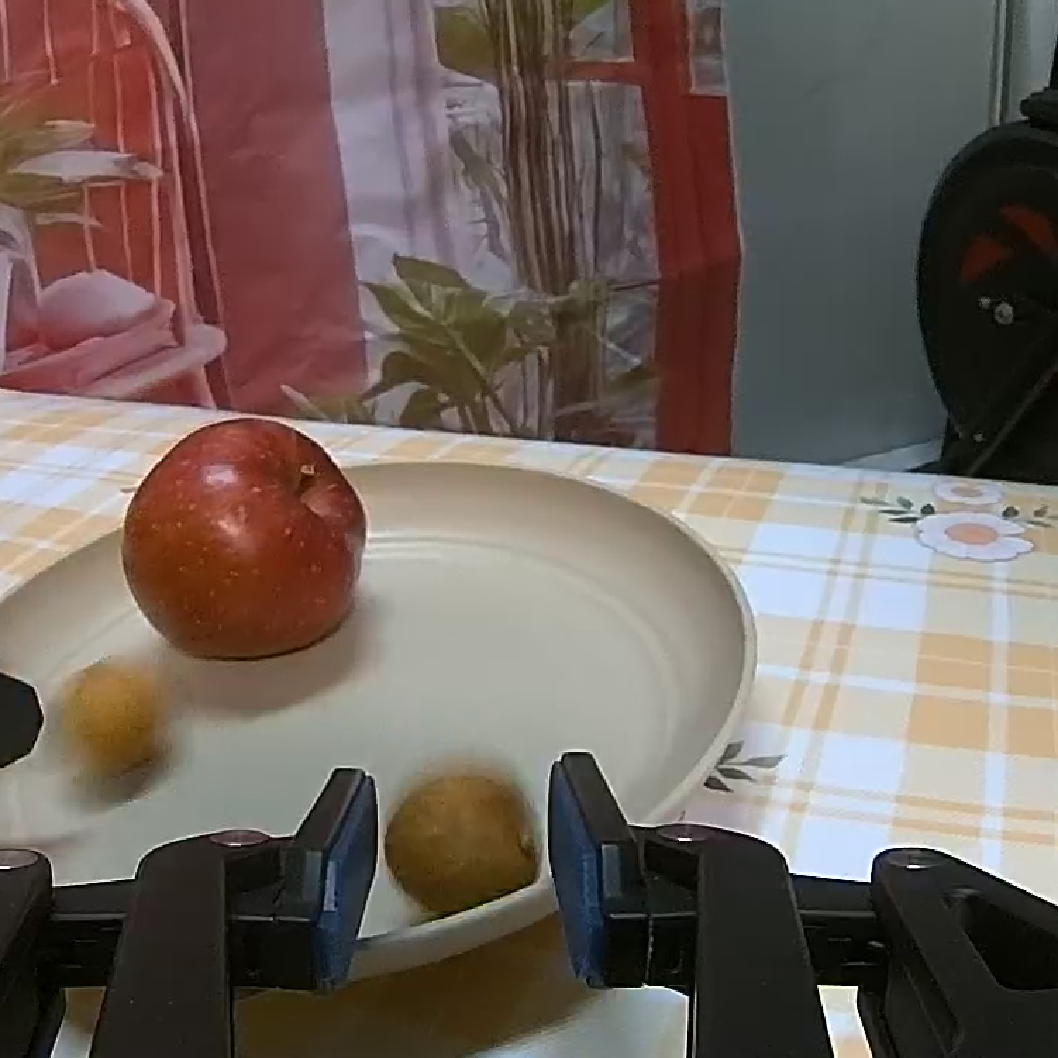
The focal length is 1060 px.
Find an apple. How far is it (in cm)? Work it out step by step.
Position in the image: (241, 541)
Endpoints: (121, 538), (365, 538)
Apparent size = 365 - 121 = 244 px
Actual size ~ 6.2 cm
Depth = focal length * actual size / apparent size = 1060 * 6.2 / 244 = 26.9 cm
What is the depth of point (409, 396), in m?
0.866
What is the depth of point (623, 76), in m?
0.843
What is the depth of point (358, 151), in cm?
76.6
